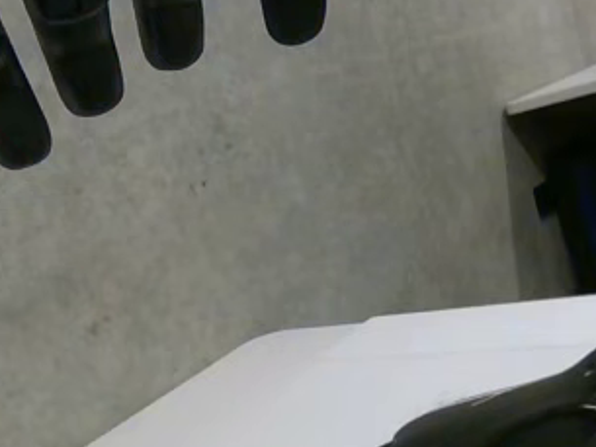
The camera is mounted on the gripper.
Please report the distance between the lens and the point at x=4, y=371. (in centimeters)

73.0 cm

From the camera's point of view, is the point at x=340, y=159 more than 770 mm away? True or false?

true

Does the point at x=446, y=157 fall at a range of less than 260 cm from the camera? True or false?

true

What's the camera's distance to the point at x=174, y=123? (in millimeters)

961 mm

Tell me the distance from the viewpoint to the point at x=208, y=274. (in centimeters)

96.3 cm

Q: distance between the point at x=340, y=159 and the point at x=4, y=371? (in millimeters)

645 mm

